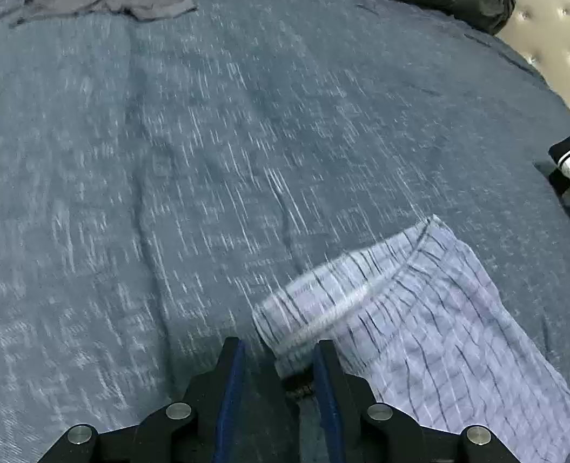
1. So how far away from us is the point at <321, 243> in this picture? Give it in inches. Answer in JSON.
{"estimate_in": 8.0}
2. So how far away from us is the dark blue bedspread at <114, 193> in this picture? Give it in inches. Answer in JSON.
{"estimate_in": 7.2}
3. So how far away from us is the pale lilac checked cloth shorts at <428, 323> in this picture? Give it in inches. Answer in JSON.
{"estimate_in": 6.7}
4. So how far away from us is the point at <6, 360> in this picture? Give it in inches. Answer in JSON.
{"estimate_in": 4.4}
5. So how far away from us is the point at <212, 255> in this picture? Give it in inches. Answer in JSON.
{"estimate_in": 7.0}
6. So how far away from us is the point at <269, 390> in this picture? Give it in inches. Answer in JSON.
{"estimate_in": 5.8}
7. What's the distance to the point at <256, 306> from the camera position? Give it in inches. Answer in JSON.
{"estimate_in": 6.6}
